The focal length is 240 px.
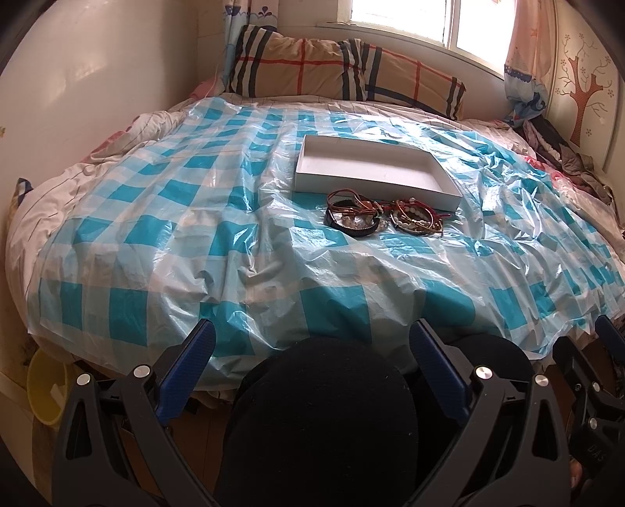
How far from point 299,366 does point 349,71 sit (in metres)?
1.172

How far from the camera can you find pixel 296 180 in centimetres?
36.0

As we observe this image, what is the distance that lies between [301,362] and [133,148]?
27.34 inches

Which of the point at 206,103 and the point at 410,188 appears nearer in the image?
the point at 410,188

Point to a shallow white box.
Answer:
[375, 172]

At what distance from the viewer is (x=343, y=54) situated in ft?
2.700

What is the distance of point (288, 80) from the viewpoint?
0.867 meters

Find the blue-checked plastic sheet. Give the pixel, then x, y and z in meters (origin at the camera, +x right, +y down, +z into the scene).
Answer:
(195, 218), at (-0.154, -0.047, 0.295)

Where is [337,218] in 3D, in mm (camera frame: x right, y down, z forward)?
(37, -48, 328)

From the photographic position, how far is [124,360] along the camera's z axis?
0.593 ft

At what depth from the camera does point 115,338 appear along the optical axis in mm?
180

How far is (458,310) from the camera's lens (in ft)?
0.617

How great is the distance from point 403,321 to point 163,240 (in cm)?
26.9

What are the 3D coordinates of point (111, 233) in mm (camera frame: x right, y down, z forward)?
(-260, -27, 234)

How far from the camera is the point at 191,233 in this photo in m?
0.269

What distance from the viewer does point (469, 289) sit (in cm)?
21.0

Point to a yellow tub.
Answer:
(45, 390)

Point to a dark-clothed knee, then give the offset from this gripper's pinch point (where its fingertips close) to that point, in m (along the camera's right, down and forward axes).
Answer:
(320, 421), offset (0.006, 0.059, -0.020)

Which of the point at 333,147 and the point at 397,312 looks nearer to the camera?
the point at 397,312

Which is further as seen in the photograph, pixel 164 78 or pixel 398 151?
pixel 164 78

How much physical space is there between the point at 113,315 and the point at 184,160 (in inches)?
13.64
